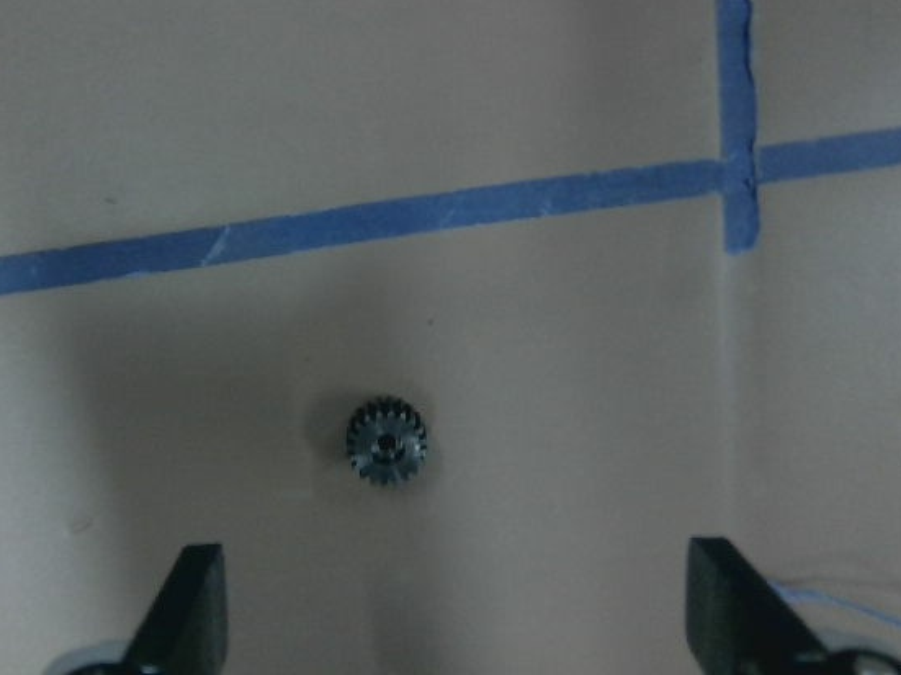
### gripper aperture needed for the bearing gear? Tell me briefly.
Measured across, the bearing gear comes to 2.1 cm.

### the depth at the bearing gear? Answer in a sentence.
From the look of it, the bearing gear is 20.3 cm from the camera.

